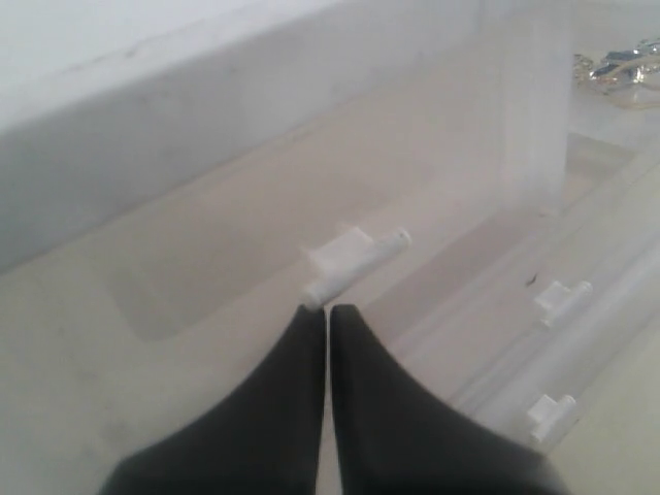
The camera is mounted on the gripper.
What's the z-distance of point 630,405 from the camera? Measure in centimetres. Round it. around 28 cm
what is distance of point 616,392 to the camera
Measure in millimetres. around 286 mm
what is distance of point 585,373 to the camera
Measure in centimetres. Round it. around 29 cm
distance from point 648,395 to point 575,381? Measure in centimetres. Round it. around 4 cm
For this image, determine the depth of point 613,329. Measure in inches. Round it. around 12 in
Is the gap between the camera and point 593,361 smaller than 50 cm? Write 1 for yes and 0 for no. 1
